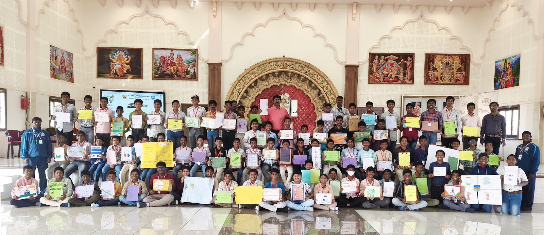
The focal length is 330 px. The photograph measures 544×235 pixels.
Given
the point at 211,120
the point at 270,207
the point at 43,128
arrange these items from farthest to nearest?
the point at 43,128, the point at 211,120, the point at 270,207

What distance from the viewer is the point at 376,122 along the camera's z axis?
8312 mm

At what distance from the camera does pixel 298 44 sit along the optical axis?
12.6 m

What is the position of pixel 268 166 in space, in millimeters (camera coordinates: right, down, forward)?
(-87, 1091, 7484)

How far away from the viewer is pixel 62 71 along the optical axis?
11.3 meters

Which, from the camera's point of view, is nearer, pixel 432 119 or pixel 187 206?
pixel 187 206

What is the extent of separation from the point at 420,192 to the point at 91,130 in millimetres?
7635

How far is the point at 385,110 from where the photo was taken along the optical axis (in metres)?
12.9

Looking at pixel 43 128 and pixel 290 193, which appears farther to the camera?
pixel 43 128

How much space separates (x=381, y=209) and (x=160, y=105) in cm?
553

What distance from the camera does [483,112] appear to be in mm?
12453

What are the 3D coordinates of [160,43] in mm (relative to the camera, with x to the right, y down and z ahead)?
(-4165, -2771, 12484)

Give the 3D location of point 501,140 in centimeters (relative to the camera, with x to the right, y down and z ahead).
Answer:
(660, 66, 963)

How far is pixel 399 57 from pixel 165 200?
996cm

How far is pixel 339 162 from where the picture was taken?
7758mm

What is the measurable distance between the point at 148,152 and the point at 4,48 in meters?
5.84

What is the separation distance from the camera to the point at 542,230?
220 inches

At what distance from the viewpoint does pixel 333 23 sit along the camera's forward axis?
1261 cm

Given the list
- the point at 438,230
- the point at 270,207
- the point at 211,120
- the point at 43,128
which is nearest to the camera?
the point at 438,230

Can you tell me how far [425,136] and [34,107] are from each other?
36.8 ft

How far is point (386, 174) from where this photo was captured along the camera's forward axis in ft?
23.0

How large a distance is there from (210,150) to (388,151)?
4.12m

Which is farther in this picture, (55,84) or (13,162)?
(55,84)
